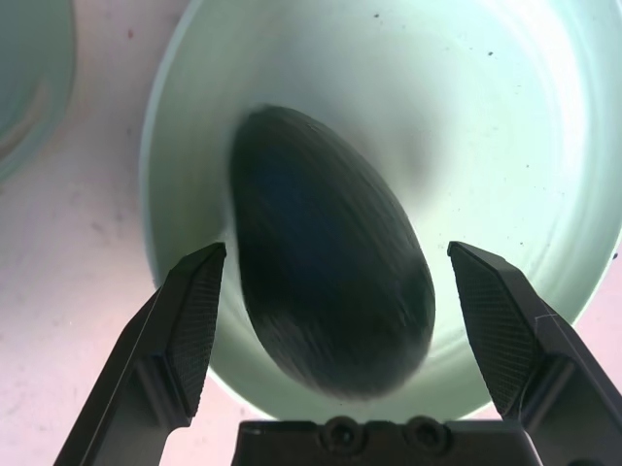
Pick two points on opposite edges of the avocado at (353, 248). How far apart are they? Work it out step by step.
Real size ≈ 4.8 cm
Edge pixels: (238, 261), (417, 241)
Size in pixels = sqrt((417 - 238)^2 + (261 - 241)^2) = 180 px
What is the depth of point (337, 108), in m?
0.126
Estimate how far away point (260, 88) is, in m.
0.120
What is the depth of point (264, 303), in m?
0.099
